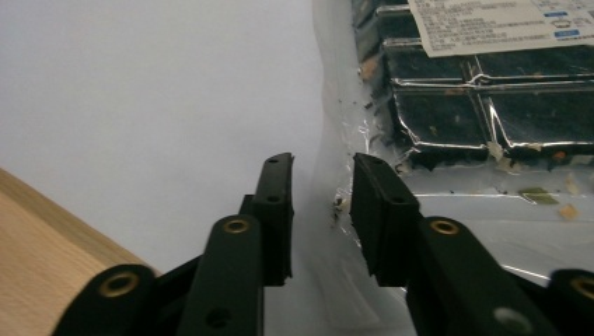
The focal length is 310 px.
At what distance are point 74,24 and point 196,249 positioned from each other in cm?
19.0

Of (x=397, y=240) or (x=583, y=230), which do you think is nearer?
(x=397, y=240)

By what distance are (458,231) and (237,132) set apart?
129mm

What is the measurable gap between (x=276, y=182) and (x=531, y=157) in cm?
9.8

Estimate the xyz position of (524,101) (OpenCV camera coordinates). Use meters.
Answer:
(0.093, -0.027, 0.123)

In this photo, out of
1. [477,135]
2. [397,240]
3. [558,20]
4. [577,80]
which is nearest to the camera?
[397,240]

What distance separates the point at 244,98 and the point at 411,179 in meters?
0.107

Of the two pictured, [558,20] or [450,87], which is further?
[558,20]

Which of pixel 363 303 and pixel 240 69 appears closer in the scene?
pixel 363 303

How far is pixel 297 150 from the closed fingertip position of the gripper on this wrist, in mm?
56

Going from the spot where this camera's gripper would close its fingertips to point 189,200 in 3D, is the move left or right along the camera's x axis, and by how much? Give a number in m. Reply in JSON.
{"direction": "left", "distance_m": 0.063}

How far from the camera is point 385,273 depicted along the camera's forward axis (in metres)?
0.078

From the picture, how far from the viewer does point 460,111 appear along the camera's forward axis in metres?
0.121

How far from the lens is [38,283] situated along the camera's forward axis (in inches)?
5.22

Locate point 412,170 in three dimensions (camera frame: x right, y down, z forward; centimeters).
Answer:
(4.5, 0.1, 11.8)

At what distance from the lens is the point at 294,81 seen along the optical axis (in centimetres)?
18.6

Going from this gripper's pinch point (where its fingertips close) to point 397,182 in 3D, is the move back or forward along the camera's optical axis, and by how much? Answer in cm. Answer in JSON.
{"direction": "back", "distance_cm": 3.0}

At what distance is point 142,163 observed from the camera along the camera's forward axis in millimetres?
163

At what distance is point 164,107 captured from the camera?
0.588 feet

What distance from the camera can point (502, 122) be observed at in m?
0.117

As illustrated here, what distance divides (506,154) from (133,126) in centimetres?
18.2

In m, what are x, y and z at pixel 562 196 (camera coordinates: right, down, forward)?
(0.111, 0.012, 0.126)

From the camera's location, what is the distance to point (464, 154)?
111 mm

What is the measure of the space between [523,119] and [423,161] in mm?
44

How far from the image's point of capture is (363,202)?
0.292 feet

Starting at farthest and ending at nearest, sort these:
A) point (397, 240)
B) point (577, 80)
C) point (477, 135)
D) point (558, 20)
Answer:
point (558, 20), point (577, 80), point (477, 135), point (397, 240)

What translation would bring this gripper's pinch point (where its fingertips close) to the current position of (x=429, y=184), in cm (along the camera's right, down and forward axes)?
(4.6, 0.0, 1.2)
